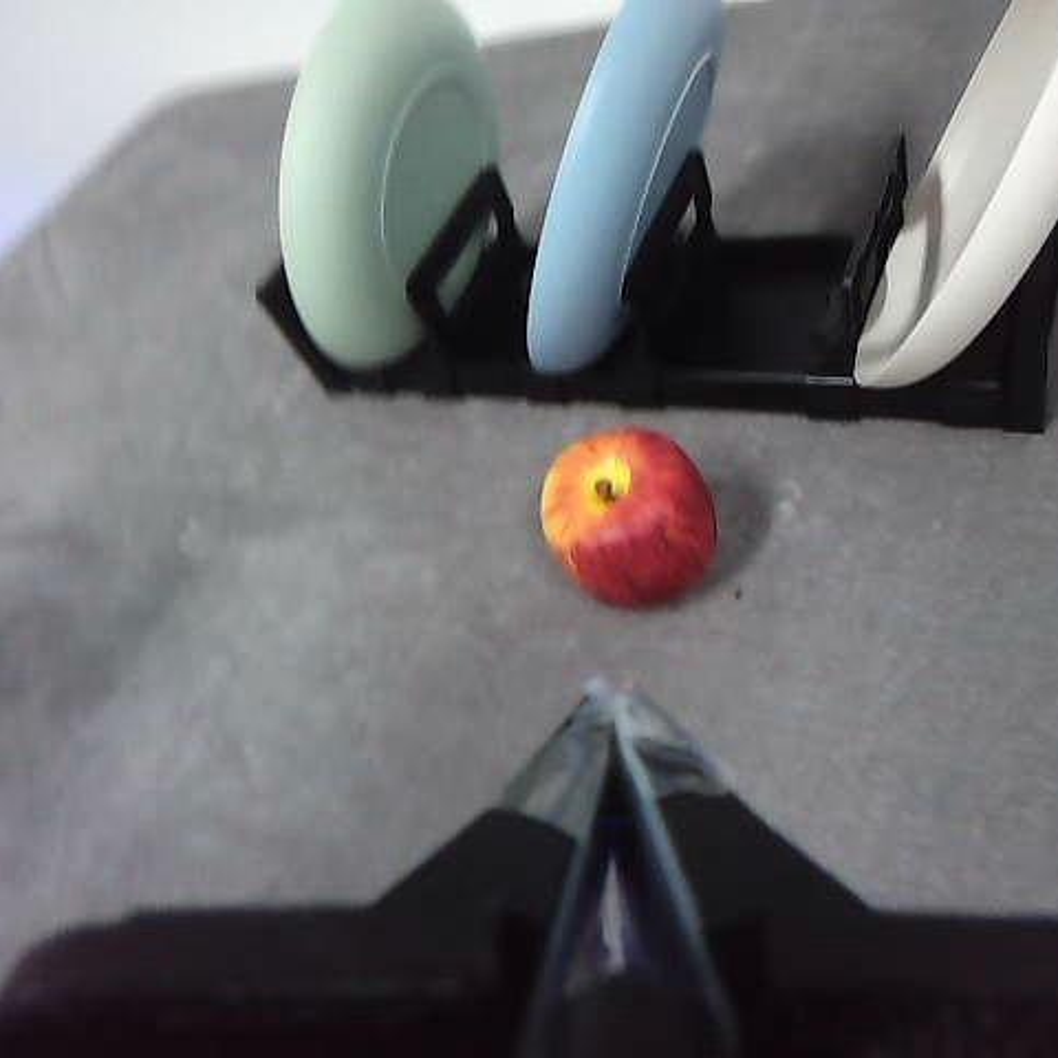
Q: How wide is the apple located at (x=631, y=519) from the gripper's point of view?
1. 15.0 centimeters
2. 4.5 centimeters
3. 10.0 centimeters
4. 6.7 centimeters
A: 4. 6.7 centimeters
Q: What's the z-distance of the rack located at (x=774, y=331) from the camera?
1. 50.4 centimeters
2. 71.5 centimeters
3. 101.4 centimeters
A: 1. 50.4 centimeters
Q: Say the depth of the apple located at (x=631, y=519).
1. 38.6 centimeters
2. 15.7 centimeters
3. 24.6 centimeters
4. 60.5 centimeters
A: 1. 38.6 centimeters
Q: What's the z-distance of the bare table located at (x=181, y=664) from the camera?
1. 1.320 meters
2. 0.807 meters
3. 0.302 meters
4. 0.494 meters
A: 4. 0.494 meters
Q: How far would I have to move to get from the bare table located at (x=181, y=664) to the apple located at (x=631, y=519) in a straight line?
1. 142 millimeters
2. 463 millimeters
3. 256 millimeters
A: 3. 256 millimeters
